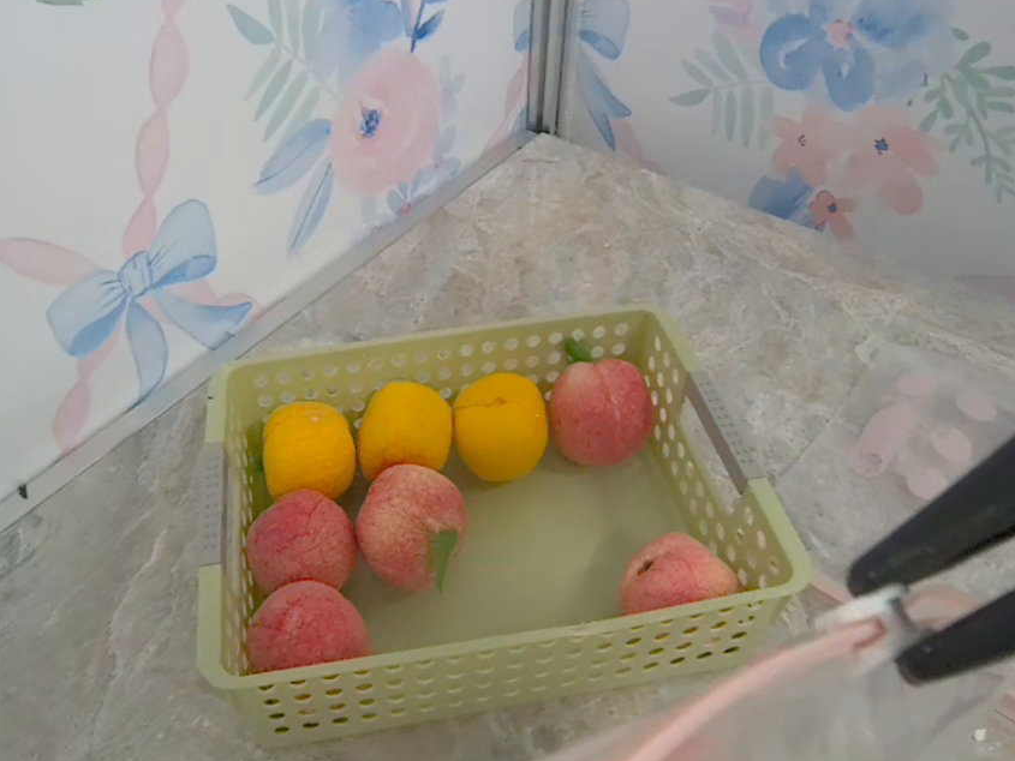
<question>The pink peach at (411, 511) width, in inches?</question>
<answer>Roughly 2.3 inches</answer>
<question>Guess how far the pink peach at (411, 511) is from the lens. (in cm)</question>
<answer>Roughly 44.8 centimetres</answer>
